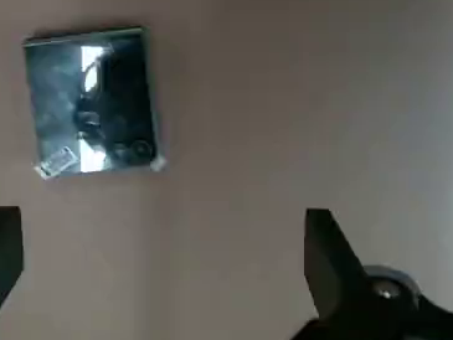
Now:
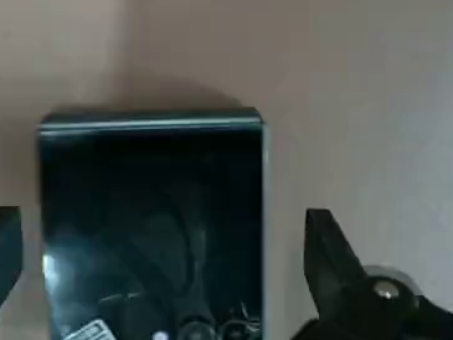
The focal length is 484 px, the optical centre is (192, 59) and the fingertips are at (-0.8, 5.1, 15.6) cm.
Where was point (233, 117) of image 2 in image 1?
[128, 28]
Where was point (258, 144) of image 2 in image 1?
[141, 42]
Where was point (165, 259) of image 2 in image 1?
[99, 111]
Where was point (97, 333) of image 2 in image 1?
[66, 153]
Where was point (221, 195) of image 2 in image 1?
[125, 73]
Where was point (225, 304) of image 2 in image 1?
[133, 133]
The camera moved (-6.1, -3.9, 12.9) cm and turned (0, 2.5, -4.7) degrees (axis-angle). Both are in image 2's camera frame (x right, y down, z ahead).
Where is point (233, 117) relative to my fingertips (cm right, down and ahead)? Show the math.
In image 1: (128, 28)
Lens distortion: small
Without the rotation = (128, 28) rotated by (0, -2.5, 4.7) degrees = (109, 22)
Parallax in x = 109 - 233 = -124 px
Pixels from centre = 109 - 192 = -83 px
Depth = (focal length * move right - pixels from centre * move ahead) / parallax = (484 * (-6.1) - (-83) * 12.9) / (-124) = (-2952.4 - (-1070.7)) / (-124) = -1881.7 / (-124) = 15.2 cm
Right of the camera = (x - centre x) * depth / focal length = (233 - 192) * 15.2 / 484 = 1.3 cm
Down from the camera = (y - centre y) * depth / focal length = (117 - 59) * 15.2 / 484 = 1.8 cm
Offset = (right, down, depth) - fingertips = (1.3, 1.8, 15.2) - (-0.8, 5.1, 15.6) = (2.1, -3.3, -0.4) cm
Between the fingers? no
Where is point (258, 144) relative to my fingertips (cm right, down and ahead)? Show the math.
In image 1: (141, 42)
Lens distortion: small
Without the rotation = (141, 42) rotated by (0, -2.5, 4.7) degrees = (121, 37)
Parallax in x = 121 - 258 = -137 px
Pixels from centre = 121 - 192 = -71 px
Depth = (focal length * move right - pixels from centre * move ahead) / parallax = (484 * (-6.1) - (-71) * 12.9) / (-137) = (-2952.4 - (-915.9)) / (-137) = -2036.5 / (-137) = 14.9 cm
Right of the camera = (x - centre x) * depth / focal length = (258 - 192) * 14.9 / 484 = 2.0 cm
Down from the camera = (y - centre y) * depth / focal length = (144 - 59) * 14.9 / 484 = 2.6 cm
Offset = (right, down, depth) - fingertips = (2.0, 2.6, 14.9) - (-0.8, 5.1, 15.6) = (2.8, -2.5, -0.7) cm
Between the fingers? no
